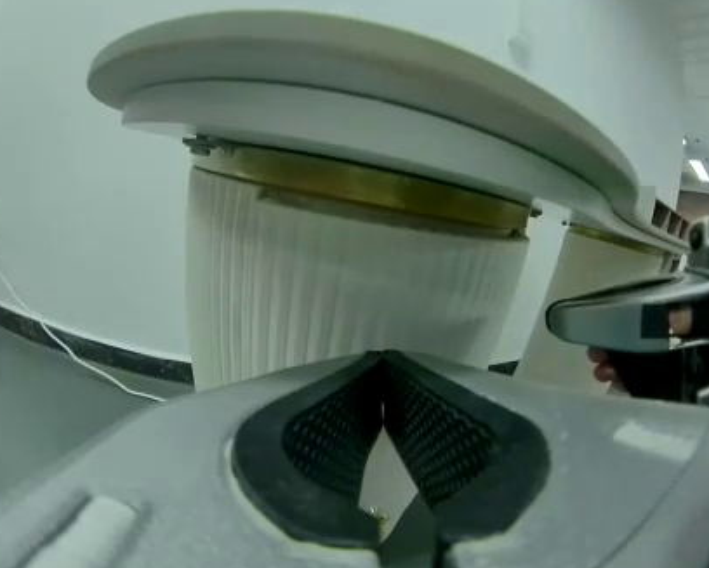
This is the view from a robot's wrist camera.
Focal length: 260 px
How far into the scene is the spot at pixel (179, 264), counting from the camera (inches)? That's 25.3in.
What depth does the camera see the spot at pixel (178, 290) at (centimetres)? Its depth is about 66.8cm.
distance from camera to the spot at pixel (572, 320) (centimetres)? Roughly 11.6cm.
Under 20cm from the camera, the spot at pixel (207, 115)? Yes
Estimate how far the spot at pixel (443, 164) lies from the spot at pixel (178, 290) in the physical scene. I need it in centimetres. approx 78.4cm
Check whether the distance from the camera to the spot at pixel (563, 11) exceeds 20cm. Yes
